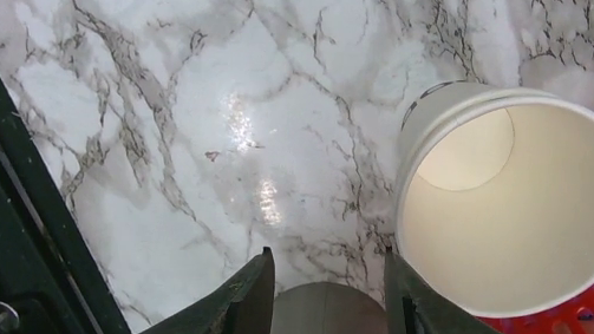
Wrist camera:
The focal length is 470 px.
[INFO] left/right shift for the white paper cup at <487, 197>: 9.0 centimetres right
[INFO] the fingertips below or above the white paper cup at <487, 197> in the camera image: below
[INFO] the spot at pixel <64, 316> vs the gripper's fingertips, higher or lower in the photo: lower
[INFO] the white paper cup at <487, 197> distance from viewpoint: 27.4 centimetres
